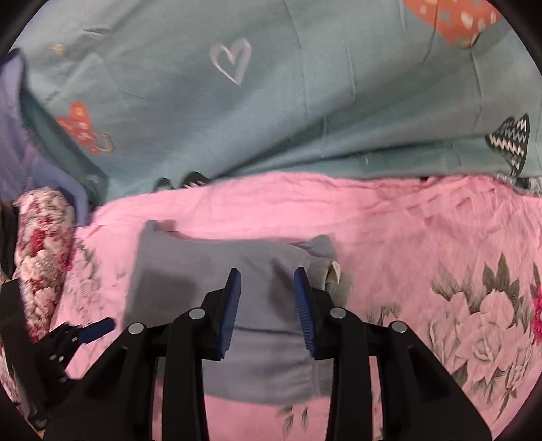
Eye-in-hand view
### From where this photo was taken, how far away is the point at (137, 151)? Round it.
0.30 metres.

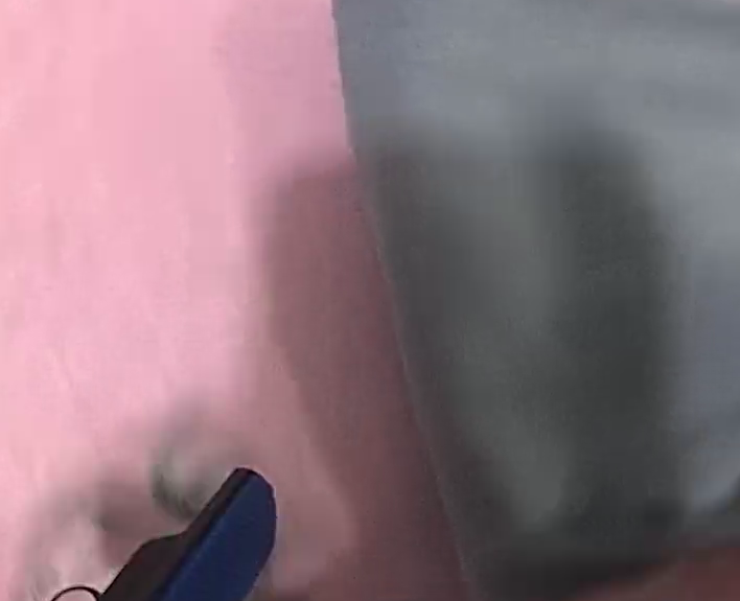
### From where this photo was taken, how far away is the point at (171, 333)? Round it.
0.17 metres.

